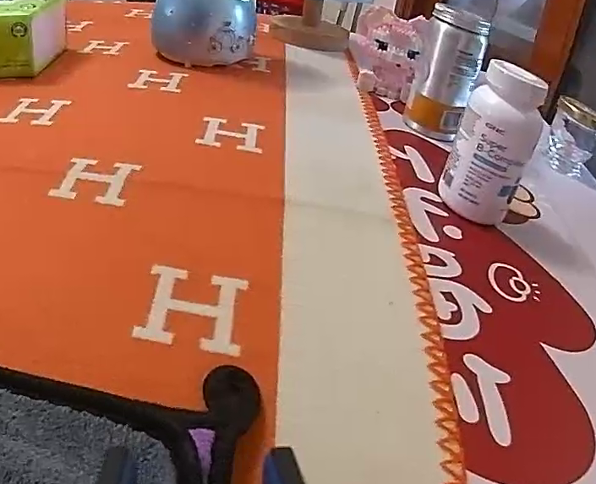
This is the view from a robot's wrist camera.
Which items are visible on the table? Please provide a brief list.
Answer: Bottles, can, figurine, patterned cloth, grey mat
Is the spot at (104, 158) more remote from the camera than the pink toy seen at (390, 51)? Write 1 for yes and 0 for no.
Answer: 0
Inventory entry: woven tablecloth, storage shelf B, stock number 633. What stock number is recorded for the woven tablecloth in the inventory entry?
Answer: The recorded stock number is 633.
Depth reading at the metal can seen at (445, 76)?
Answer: It's 41.4 cm away.
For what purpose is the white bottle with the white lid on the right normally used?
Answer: It is normally used to store dietary supplements.
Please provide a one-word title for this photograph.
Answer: Tabletop
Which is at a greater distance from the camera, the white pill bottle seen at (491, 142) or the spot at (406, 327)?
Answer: My answer is the white pill bottle seen at (491, 142).
